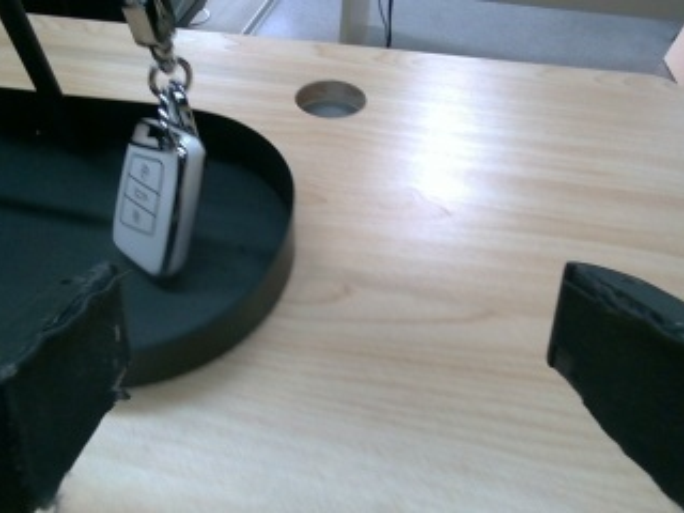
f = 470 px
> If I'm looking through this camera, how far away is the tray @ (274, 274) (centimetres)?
19.5 cm or so.
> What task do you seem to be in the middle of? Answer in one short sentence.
I seem to be handling a key fob that is hanging by a black tray.
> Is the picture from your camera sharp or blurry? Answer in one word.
Blurry
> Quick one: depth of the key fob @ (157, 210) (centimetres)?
Around 19.1 cm.
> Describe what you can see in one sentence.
A silver-grey key fob with a metal clip hangs over a round-edged black tray on a light wood-grain desk with a round hole in it, with dark gripper fingers at both sides.
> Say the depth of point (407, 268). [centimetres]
That's 22.8 cm.
